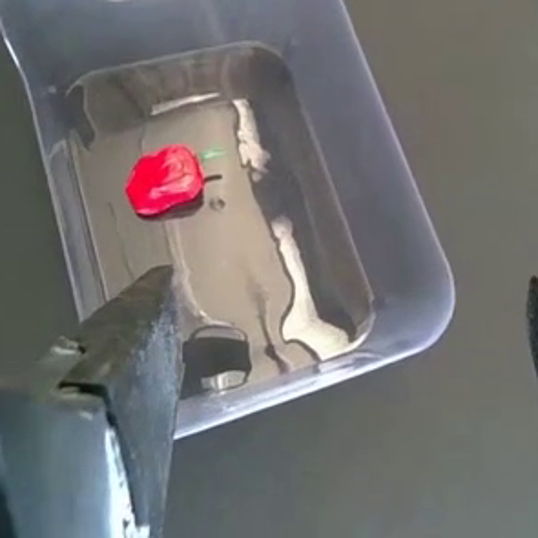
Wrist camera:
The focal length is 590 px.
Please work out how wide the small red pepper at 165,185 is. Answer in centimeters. 2.7 centimeters
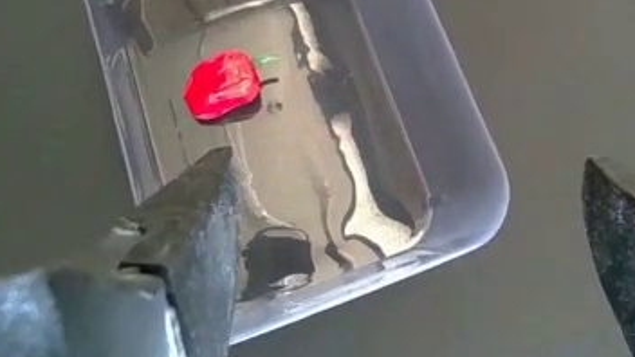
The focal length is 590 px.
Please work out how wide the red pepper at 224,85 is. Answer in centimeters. 2.7 centimeters
